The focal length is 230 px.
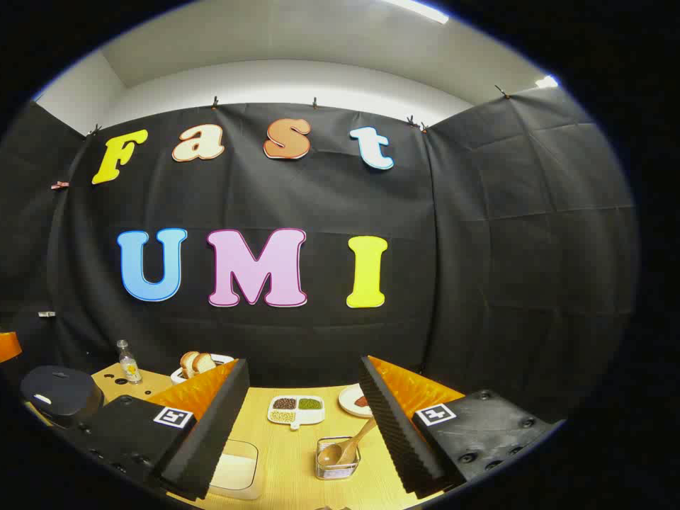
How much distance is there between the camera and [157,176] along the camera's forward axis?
0.63 m

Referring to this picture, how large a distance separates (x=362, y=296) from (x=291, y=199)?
1.716 feet

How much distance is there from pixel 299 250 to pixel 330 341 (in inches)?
16.90

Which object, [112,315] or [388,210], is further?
[388,210]

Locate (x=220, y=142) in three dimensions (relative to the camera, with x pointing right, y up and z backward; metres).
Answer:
(-0.478, 0.555, -0.746)

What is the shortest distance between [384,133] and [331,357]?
131.1cm

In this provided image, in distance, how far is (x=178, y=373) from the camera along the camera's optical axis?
0.39 m

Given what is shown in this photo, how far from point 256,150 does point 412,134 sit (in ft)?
3.17

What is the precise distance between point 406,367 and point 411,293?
0.43m

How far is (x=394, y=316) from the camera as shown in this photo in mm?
969

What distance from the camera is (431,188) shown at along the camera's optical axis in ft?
3.74

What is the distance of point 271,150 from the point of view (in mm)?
828

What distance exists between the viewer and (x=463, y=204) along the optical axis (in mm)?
959

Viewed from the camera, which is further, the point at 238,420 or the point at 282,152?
the point at 282,152

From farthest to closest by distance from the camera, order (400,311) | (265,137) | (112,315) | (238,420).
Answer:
1. (400,311)
2. (265,137)
3. (112,315)
4. (238,420)

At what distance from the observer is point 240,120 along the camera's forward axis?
786 millimetres

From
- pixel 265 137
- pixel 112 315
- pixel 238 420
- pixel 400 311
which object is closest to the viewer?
pixel 238 420

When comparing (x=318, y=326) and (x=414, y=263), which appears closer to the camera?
(x=318, y=326)

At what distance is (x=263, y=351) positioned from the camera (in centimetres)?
74.2

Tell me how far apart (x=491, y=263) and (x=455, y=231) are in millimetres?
260

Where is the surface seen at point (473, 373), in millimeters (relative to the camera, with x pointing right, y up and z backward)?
(628, -575, -736)

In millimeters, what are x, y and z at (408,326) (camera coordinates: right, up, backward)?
(336, -375, -996)

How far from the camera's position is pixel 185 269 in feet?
2.17
